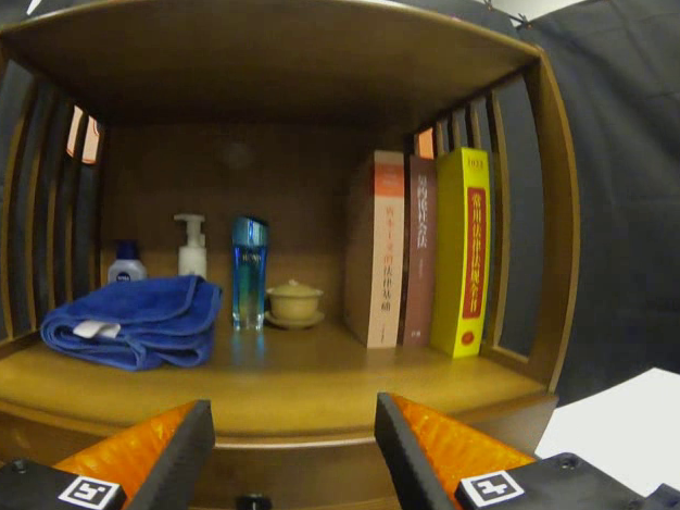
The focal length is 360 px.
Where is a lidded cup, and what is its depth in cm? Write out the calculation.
Pixel: (294, 303)
Edges: (267, 304), (320, 304)
Size in pixels = 320 − 267 = 53 px
Physical size ≈ 7.8 cm
Distance from the camera = focal length × physical size / size in pixels = 360 × 7.8 / 53 = 53.0 cm
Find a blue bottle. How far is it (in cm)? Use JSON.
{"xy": [249, 272], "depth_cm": 52.6}
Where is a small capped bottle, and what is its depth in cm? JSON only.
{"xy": [126, 263], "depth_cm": 51.2}
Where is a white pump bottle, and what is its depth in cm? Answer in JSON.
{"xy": [191, 246], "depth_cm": 53.3}
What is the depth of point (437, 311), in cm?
42.7
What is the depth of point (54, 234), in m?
0.396
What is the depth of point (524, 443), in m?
0.235
